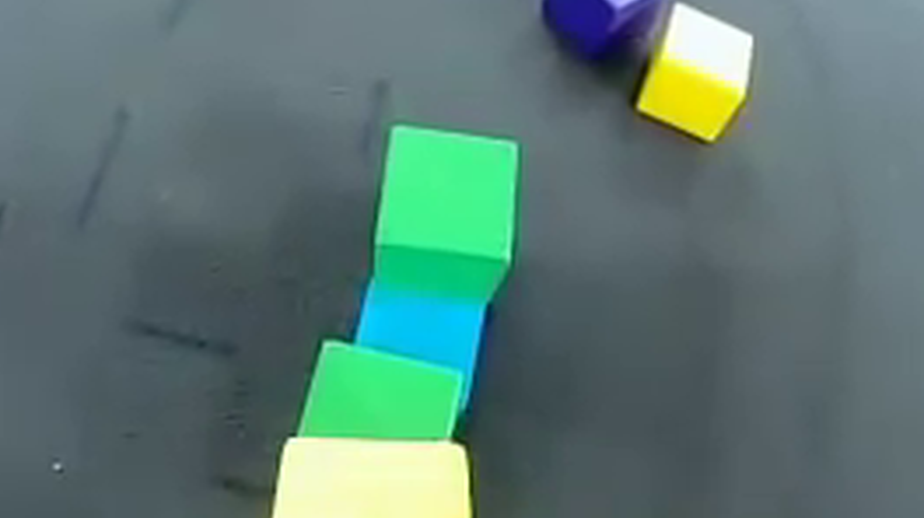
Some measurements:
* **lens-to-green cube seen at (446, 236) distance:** 16 cm.
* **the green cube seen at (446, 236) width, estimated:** 3 cm.
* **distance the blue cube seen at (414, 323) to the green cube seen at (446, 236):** 3 cm.
